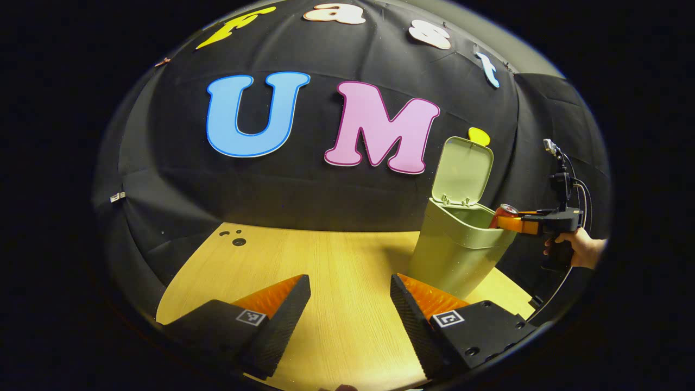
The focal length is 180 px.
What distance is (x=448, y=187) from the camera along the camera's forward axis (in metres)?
0.416

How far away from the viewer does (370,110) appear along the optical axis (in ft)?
1.444

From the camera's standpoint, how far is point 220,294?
0.283 meters

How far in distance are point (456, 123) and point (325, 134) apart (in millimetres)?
475

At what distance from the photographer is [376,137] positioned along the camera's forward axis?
484 mm

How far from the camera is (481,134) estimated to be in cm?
51.8

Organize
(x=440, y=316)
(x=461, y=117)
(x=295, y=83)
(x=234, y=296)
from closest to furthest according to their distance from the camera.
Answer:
1. (x=440, y=316)
2. (x=234, y=296)
3. (x=295, y=83)
4. (x=461, y=117)

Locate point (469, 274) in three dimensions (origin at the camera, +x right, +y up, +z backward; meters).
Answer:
(0.266, -0.185, -0.279)

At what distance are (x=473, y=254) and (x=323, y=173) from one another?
18.33 inches

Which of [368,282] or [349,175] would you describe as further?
[349,175]

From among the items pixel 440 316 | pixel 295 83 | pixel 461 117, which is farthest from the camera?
pixel 461 117

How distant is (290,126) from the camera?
421 mm

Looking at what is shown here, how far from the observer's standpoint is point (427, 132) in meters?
0.490

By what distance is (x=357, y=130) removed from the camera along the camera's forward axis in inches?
18.25

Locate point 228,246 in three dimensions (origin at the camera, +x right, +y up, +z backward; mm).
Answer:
(-417, -184, -482)

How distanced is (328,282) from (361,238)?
27.9cm

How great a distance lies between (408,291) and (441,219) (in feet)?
0.913

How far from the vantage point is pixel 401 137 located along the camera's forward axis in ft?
1.616

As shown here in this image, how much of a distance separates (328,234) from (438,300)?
23.60 inches

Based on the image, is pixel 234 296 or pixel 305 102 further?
pixel 305 102

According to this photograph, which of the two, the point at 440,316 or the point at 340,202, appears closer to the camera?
the point at 440,316

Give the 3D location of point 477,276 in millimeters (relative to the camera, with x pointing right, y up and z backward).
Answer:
(306, -205, -286)

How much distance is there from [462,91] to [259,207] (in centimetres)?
90.3
